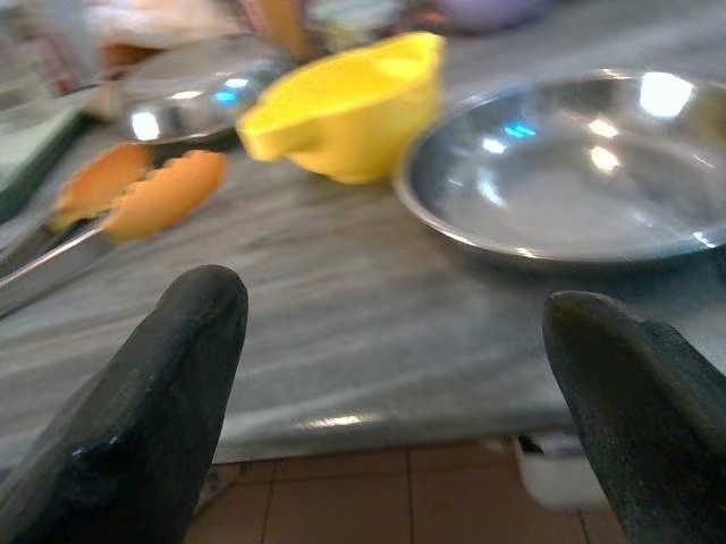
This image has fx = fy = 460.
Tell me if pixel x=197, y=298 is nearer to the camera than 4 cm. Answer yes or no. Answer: No.
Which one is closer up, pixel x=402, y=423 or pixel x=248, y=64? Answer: Pixel x=402, y=423.
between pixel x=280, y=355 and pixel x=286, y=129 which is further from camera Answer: Pixel x=286, y=129.
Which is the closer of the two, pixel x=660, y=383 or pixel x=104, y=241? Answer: Pixel x=660, y=383.
